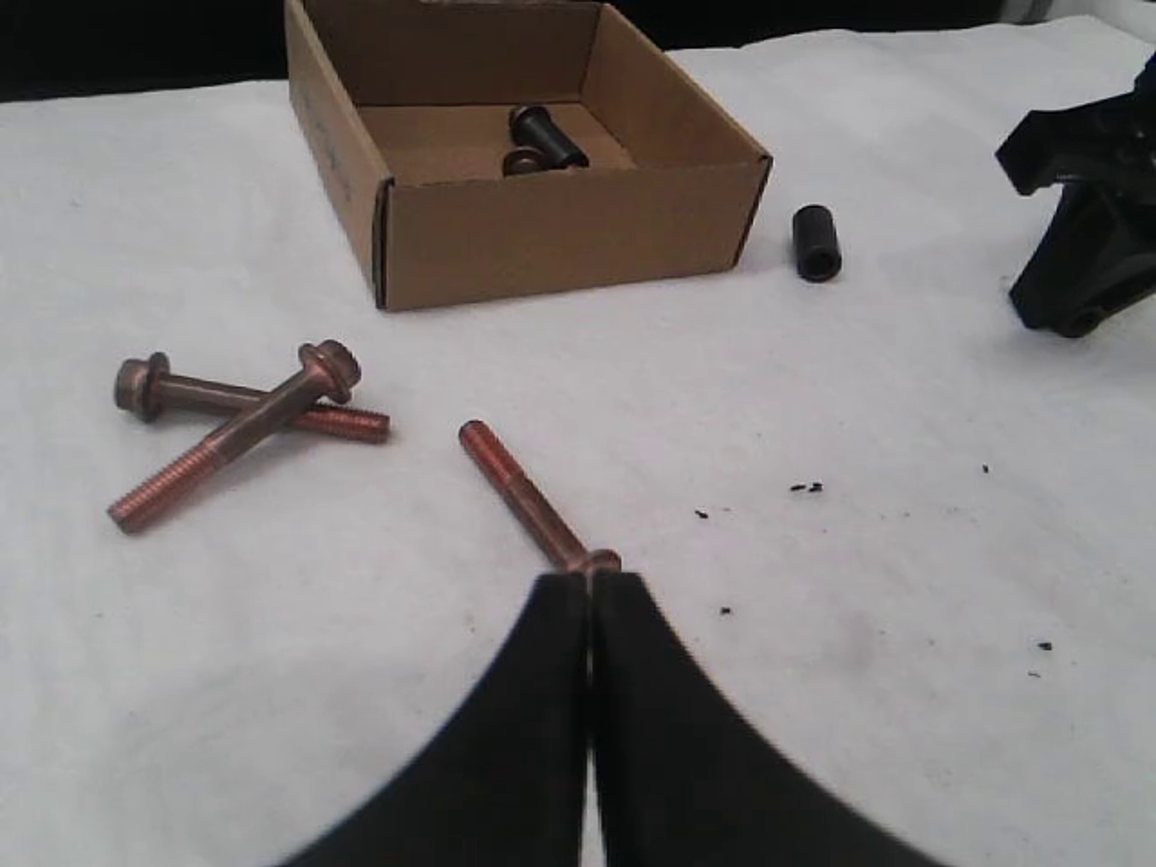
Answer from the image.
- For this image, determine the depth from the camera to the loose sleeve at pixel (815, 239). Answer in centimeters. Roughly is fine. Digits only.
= 36
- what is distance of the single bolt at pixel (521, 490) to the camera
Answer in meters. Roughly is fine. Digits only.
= 0.25
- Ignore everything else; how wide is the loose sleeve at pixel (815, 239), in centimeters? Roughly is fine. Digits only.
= 2
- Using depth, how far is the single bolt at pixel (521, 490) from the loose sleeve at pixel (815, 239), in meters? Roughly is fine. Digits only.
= 0.19
